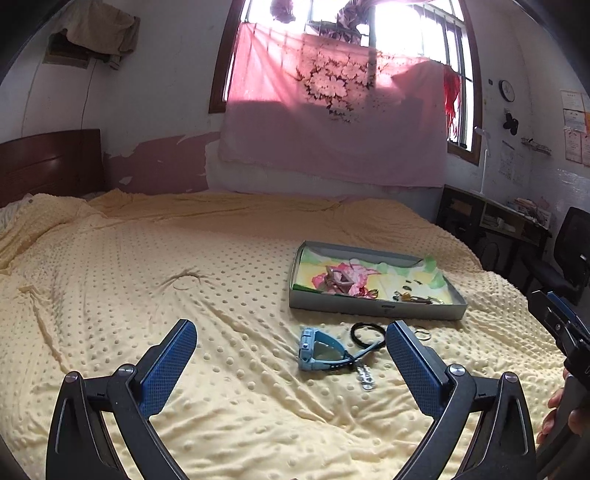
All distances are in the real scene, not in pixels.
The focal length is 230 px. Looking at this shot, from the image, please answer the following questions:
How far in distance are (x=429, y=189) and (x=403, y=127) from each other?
0.412 m

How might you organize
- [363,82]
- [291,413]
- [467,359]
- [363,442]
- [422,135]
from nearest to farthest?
[363,442]
[291,413]
[467,359]
[363,82]
[422,135]

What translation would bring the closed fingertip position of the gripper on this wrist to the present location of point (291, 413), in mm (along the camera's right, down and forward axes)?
(-1, 134, 75)

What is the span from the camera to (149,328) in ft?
0.863

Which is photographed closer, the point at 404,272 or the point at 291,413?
the point at 291,413

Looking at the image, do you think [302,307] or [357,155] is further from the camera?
[357,155]

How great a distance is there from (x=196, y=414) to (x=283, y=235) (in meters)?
0.678

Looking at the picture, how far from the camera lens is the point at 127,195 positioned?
1.042m

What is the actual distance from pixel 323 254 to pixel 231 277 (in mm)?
254

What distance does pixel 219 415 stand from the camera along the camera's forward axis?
16.7 centimetres

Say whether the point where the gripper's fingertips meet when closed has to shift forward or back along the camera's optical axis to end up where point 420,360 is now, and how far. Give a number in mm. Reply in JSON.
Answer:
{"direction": "back", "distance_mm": 58}

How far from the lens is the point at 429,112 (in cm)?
97.4

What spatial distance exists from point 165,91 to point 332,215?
1.279m

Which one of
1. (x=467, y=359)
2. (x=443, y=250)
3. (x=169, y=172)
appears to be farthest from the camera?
(x=169, y=172)

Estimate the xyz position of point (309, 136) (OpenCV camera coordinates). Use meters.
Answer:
(0.097, -0.647, 1.093)

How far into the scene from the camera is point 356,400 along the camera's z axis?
210 mm

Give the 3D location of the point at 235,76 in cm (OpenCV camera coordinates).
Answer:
(-32.0, -102.4, 95.6)

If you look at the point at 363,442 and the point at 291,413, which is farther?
the point at 291,413

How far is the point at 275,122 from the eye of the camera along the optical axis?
106.5 cm

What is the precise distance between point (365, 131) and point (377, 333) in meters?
1.142

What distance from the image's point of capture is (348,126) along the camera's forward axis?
1063mm

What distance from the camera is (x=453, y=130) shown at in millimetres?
1080

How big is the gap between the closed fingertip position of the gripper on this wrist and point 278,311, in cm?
22.8

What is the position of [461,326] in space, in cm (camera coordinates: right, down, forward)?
(32.1, 13.1, 32.7)

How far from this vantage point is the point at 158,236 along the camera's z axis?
21.51 inches

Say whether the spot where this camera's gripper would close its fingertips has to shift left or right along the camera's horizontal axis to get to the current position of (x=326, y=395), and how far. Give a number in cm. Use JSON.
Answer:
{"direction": "right", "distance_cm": 3.9}

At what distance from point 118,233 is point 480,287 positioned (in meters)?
1.018
